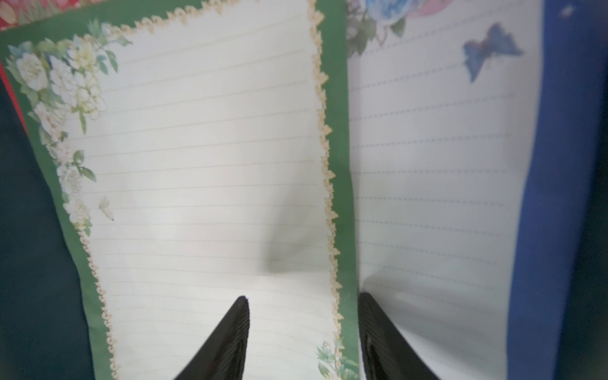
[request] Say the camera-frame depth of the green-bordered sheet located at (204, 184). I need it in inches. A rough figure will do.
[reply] around 4 inches
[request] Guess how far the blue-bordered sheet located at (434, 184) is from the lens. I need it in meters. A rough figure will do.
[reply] around 0.07 meters
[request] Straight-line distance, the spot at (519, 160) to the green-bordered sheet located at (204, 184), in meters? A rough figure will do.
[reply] around 0.12 meters
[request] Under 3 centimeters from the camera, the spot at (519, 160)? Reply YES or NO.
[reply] NO
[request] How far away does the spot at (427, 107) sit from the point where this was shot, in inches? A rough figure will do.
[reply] around 3 inches
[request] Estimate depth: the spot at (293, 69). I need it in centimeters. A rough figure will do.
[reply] around 7 centimeters
